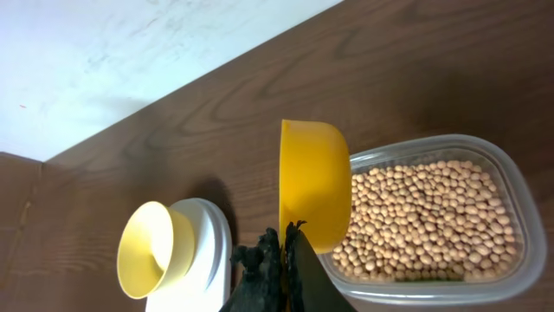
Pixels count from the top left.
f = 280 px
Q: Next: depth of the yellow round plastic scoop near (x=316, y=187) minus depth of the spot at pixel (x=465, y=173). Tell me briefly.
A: Looks like -0.114 m.
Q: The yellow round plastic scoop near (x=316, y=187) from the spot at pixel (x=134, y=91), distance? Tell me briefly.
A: 0.598 m or so.
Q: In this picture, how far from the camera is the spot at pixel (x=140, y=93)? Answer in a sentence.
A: I'd say 0.606 m.
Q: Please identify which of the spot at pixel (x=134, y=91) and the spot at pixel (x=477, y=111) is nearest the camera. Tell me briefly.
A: The spot at pixel (x=477, y=111), it seems.
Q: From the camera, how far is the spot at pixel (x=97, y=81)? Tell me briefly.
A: About 0.565 m.
